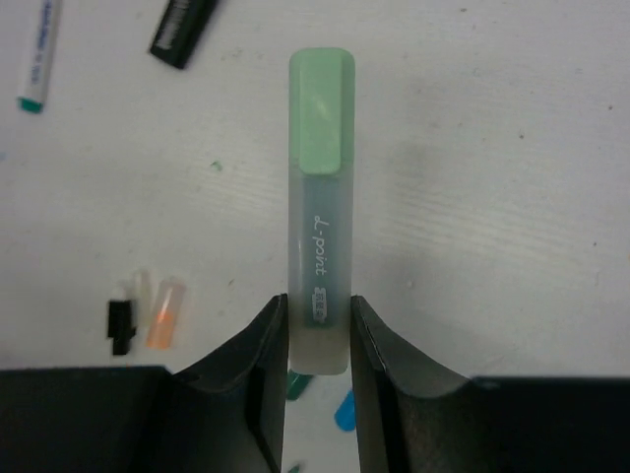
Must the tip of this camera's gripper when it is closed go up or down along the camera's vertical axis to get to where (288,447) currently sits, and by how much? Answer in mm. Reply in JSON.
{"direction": "down", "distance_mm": 95}

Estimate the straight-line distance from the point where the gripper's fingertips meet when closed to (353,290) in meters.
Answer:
0.062

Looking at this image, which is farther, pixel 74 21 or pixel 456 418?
pixel 74 21

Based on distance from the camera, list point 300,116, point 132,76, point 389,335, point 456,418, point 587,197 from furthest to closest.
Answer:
point 132,76 → point 587,197 → point 300,116 → point 389,335 → point 456,418

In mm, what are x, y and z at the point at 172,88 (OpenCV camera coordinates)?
(-92, -95, 236)

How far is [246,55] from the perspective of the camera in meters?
0.227

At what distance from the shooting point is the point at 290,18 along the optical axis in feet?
0.730

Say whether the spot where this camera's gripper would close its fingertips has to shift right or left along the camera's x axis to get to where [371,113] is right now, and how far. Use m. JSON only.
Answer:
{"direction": "right", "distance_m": 0.028}

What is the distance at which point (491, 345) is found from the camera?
0.194m

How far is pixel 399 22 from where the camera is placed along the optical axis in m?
0.210

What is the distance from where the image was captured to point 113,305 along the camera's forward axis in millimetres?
224

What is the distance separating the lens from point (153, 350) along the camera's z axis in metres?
0.231

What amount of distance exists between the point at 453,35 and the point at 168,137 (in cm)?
17.2

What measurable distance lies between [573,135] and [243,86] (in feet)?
0.588

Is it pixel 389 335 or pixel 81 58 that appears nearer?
pixel 389 335

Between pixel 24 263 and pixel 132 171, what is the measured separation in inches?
3.87

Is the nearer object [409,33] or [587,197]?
[587,197]

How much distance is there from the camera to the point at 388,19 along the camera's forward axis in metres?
0.212

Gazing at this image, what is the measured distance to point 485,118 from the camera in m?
0.199

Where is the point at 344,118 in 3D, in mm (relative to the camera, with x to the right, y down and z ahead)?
(7, -42, 130)

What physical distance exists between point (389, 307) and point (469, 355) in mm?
46

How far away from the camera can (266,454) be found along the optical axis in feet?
0.258

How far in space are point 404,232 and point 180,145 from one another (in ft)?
0.466

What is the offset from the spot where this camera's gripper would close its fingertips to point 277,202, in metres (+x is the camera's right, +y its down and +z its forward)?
(-0.025, -0.041, 0.070)

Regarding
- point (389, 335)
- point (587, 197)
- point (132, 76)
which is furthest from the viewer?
point (132, 76)

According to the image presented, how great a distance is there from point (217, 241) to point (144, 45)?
0.134 meters

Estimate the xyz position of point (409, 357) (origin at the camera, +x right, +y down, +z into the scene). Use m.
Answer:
(0.019, 0.026, 0.088)
